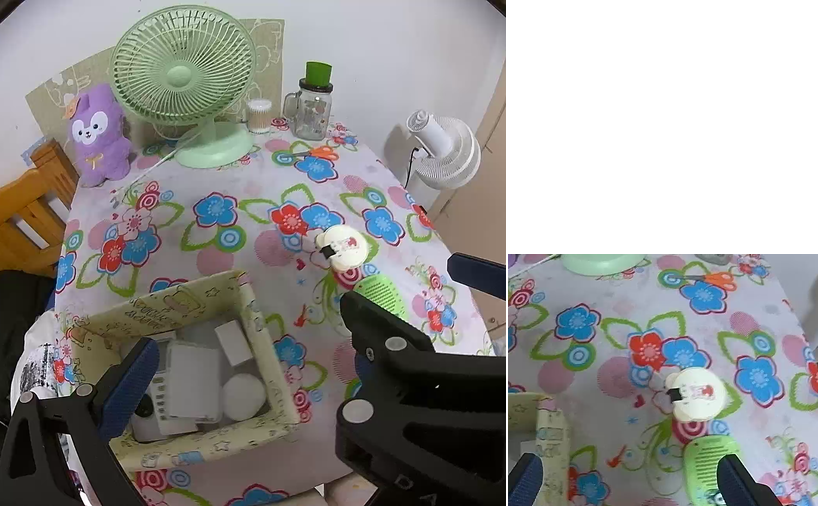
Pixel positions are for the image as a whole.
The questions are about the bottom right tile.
(1) Kindly provide the distance between the round cream gadget at <698, 397> and the flowery bench at <589, 301>. [cm] Round it.
Solution: 24 cm
(2) Kindly provide the distance between the surface at <641, 284> and the surface at <570, 497>. [cm] Round it.
Solution: 35 cm
(3) Kindly provide the distance between the surface at <663, 273> and the surface at <621, 361>. [cm] Round it.
Solution: 21 cm
(4) Kindly provide the distance between the surface at <621, 307> and the surface at <687, 278>. [cm] Round it.
Solution: 14 cm
(5) What depth does the camera see the round cream gadget at <698, 397> at? [cm] Round it.
Solution: 33 cm
(6) depth from camera for the flowery bench at <589, 301>
[cm] Round it.
Solution: 41 cm
